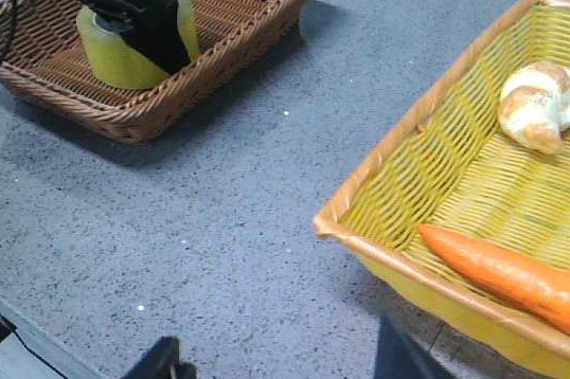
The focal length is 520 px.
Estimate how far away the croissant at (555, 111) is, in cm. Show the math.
True span: about 7.6 cm
Opposite edges: (555, 64), (555, 152)
Span in the image = 152 - 64 = 88 px
Distance = focal length * true span / span in the image = 520 * 7.6 / 88 = 44.9 cm
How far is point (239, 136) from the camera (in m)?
0.481
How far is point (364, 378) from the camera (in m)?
0.322
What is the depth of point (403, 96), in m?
0.515
